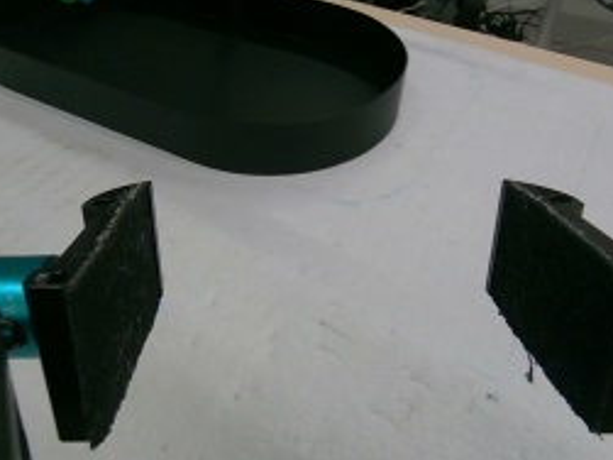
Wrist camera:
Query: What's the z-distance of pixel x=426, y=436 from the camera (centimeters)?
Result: Approximately 17.0cm.
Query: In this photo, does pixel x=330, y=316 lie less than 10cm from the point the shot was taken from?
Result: No.
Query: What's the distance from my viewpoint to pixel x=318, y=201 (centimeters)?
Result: Approximately 25.2cm.
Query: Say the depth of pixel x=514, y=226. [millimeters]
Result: Approximately 108mm.
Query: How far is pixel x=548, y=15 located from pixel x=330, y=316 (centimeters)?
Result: Approximately 173.0cm.
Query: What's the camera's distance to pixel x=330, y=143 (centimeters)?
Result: Approximately 26.0cm.
